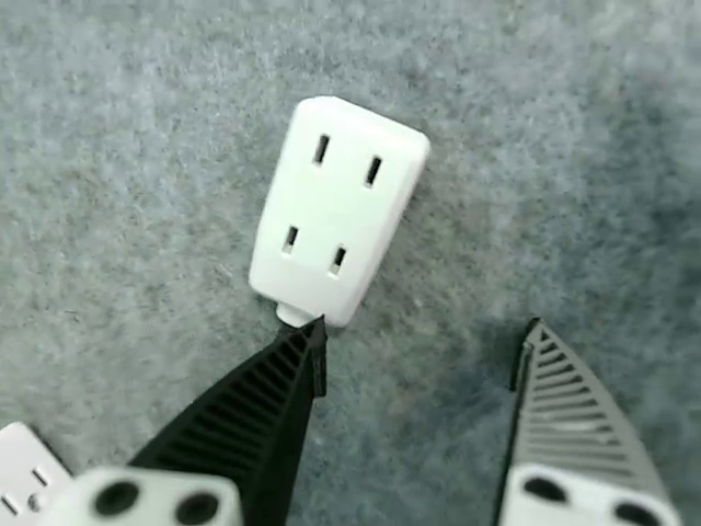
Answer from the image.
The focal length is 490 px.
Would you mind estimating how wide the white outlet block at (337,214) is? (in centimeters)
3.0 cm
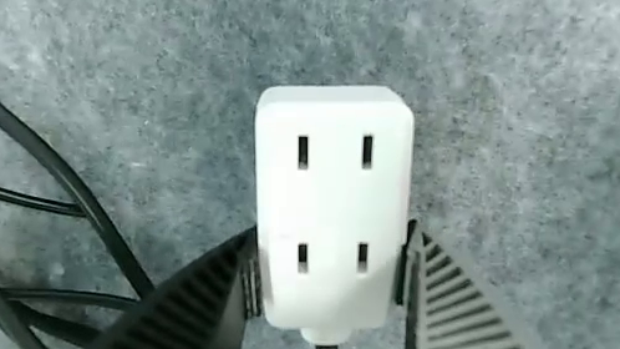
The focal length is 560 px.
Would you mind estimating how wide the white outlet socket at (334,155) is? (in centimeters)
3.2 cm
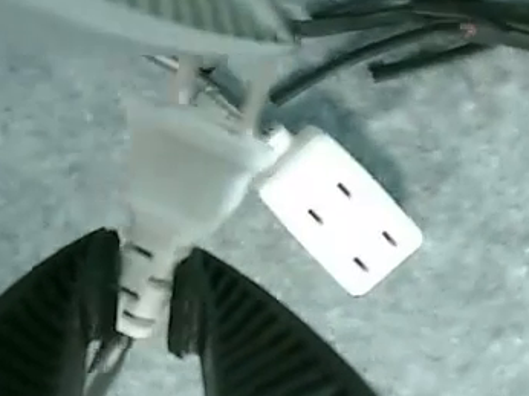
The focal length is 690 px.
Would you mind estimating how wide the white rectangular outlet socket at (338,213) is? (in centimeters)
3.0 cm
